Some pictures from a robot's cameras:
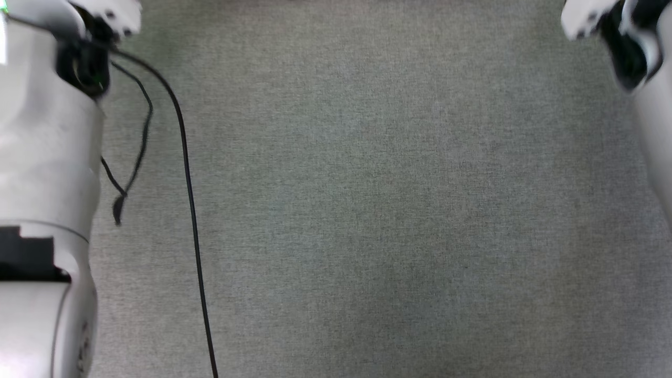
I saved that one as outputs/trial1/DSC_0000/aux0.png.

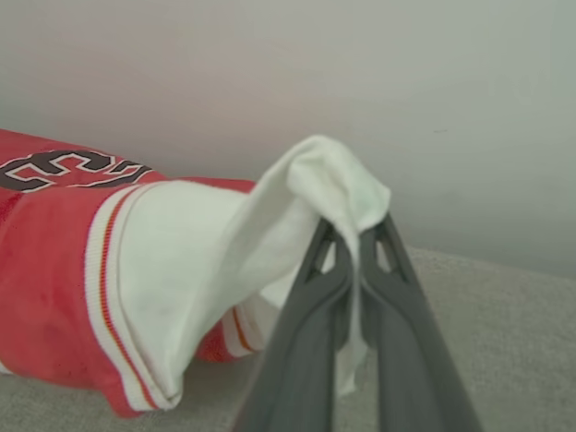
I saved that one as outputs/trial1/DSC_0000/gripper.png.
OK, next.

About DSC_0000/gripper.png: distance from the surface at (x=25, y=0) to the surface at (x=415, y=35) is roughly 28.6 cm
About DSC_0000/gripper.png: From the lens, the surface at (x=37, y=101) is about 42.2 cm away.
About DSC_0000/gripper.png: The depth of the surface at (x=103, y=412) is 18.9 cm.
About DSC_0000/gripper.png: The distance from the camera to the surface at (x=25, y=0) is 34.4 cm.
